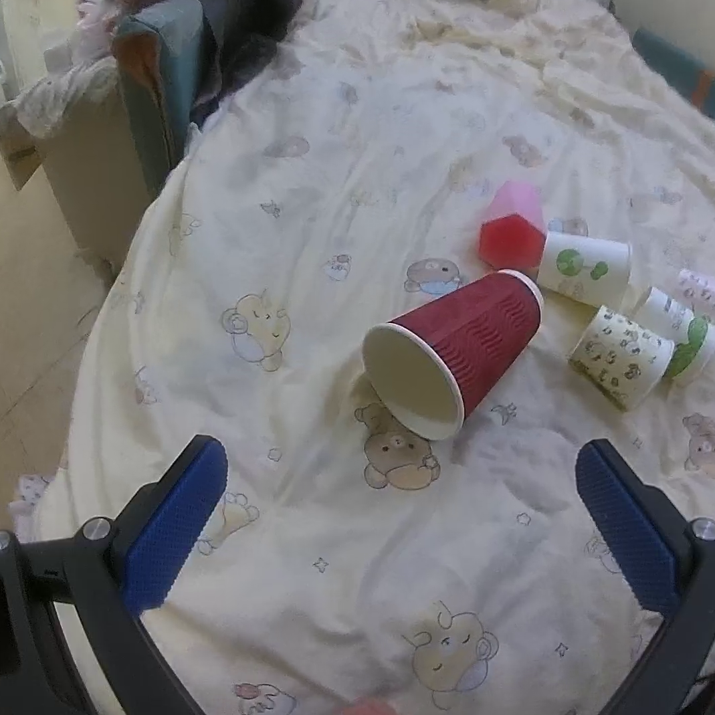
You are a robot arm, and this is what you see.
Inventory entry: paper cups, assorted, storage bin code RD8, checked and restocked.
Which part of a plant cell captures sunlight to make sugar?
The chloroplast captures sunlight to make sugar.

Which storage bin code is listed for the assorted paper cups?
The listed storage bin code is RD8.

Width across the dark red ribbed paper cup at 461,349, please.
72 millimeters

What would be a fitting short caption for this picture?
Gripper facing cups on a bedsheet

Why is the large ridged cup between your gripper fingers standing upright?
It isn't standing upright; it is lying on its side.

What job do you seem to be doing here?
I seem to be getting ready to pick up cups scattered on a bed.

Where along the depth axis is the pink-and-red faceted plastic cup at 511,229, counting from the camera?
354 millimeters

